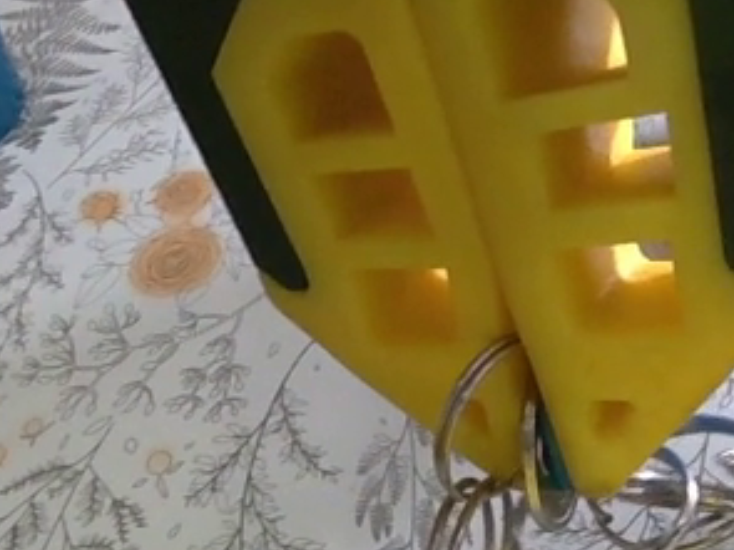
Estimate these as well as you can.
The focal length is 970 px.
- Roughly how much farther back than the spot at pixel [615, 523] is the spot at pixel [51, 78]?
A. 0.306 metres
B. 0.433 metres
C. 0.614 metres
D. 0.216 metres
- D.
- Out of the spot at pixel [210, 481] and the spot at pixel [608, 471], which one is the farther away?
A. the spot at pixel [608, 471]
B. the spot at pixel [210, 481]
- B.
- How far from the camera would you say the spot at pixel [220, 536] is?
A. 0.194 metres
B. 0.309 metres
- B.
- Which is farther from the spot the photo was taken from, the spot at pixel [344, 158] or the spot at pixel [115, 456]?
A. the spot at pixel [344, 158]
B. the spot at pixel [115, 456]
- B.
